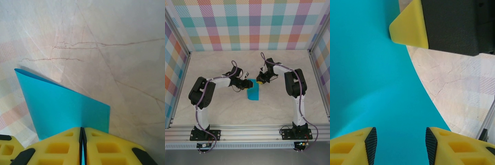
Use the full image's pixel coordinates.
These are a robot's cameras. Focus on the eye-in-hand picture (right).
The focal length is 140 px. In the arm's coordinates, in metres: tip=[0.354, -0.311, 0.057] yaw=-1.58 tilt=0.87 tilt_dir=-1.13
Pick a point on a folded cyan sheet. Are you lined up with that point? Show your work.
Folded cyan sheet: pixel (357, 65)
Where the gripper would land if lowered vertically: (370, 120)
Offset right in the image: about -0.010 m
Offset up in the image: about 0.047 m
Image right, in the arm's axes = (cos(yaw), sin(yaw)) = (cos(-1.58), sin(-1.58)) = (-0.009, -1.000)
Image up, in the arm's axes = (-sin(yaw), cos(yaw)) = (1.000, -0.009)
Move = offset right * image right + offset up * image up = -0.010 * (-0.009, -1.000) + 0.047 * (1.000, -0.009) = (0.047, 0.010) m
Target = tip + move = (0.354, -0.311) + (0.047, 0.010) = (0.401, -0.301) m
Distance to move = sqrt(0.047^2 + 0.010^2) = 0.048 m
Lined up (within 0.02 m)? 0.048 >= 0.02, so no
